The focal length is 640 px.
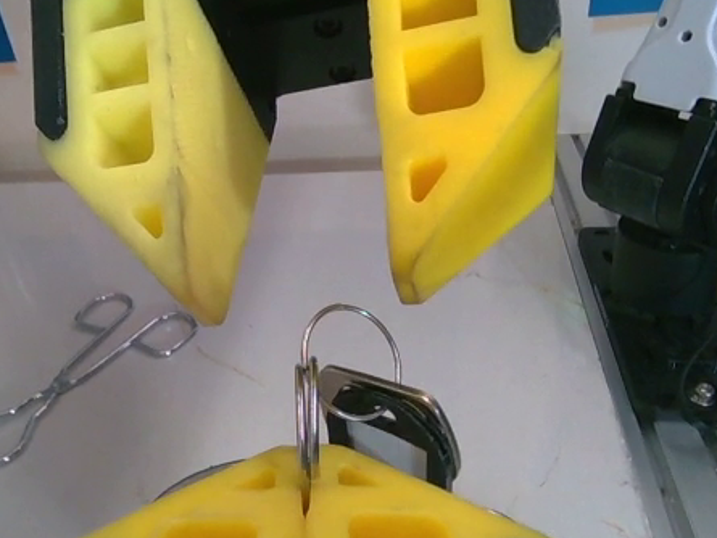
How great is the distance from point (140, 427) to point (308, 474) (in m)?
0.342

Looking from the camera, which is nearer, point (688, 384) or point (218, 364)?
point (688, 384)

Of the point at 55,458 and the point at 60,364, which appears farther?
the point at 60,364

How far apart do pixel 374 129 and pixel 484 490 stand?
1.561ft

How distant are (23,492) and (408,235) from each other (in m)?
0.358

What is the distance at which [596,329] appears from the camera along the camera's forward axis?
17.27 inches

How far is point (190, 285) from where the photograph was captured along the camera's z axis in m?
0.092

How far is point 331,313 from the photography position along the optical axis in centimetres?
47.0

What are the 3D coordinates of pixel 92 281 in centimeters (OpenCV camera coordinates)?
(-23.1, 1.1, 53.1)

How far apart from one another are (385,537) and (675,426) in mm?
345

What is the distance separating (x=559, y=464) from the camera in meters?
0.350

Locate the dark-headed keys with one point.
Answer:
[392,416]

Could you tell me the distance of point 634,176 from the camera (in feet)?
1.201

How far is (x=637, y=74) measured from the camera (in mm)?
361

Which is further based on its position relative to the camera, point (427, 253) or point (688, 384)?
point (688, 384)

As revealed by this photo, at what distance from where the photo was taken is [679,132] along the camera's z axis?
351mm

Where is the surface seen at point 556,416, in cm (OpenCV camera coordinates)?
(11.3, 8.4, 37.8)

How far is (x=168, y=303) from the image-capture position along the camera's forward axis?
0.495 m
